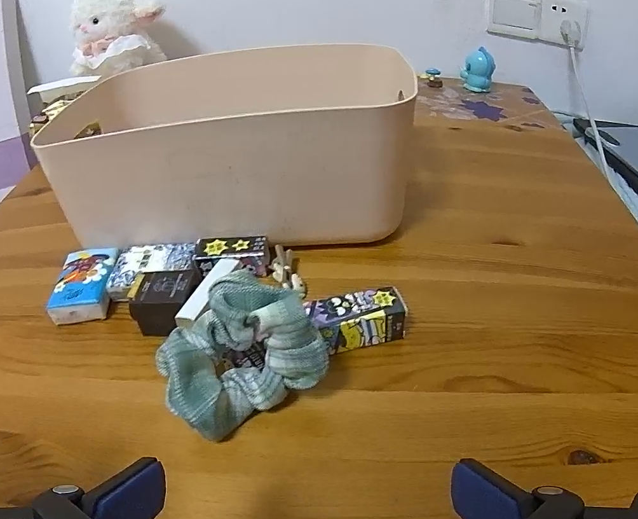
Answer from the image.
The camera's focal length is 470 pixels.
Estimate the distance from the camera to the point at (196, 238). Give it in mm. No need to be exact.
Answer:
about 354 mm
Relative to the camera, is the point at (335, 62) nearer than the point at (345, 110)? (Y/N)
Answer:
N
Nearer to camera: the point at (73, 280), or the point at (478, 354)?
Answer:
the point at (478, 354)
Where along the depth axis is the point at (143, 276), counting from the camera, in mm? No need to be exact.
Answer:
about 311 mm
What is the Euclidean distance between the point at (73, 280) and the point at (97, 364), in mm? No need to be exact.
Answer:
about 78 mm
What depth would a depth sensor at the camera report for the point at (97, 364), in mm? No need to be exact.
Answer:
about 292 mm
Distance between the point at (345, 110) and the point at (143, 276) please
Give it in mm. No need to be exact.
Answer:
about 172 mm
